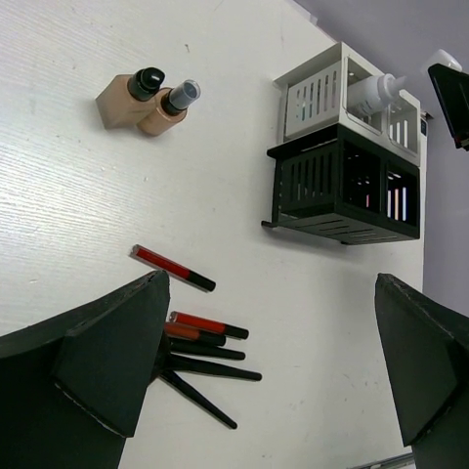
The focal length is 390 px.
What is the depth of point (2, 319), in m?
0.322
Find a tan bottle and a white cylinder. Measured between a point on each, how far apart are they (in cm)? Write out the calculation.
Tan bottle: at (125, 102), depth ≈ 34.7 cm
White cylinder: at (370, 95), depth ≈ 46.8 cm
Difference across the image ≈ 25.6 cm
Depth difference = 46.8 − 34.7 = 12.1 cm
Distance = √(difference across the image² + depth difference²) = √(25.6² + 12.1²) = 28.3 cm
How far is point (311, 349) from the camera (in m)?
0.563
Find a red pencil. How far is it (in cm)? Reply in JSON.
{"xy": [181, 318], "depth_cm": 42.2}
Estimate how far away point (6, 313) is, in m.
0.324
